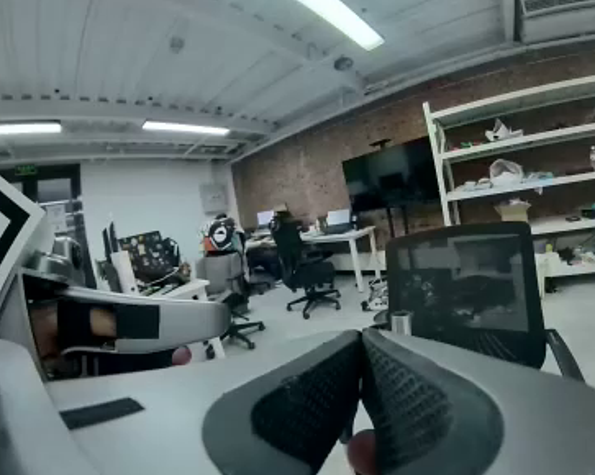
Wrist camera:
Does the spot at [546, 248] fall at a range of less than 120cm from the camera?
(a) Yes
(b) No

b

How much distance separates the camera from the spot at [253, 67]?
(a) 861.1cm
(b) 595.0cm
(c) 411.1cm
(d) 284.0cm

d

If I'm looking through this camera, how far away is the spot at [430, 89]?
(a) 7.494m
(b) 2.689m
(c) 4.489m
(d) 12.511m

b

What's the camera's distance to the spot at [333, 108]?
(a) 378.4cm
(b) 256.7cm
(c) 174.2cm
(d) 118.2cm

a

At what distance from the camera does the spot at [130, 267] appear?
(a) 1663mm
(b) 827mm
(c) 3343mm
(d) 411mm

a

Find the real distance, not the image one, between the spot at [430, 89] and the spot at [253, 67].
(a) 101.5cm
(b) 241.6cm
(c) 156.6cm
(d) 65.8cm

b

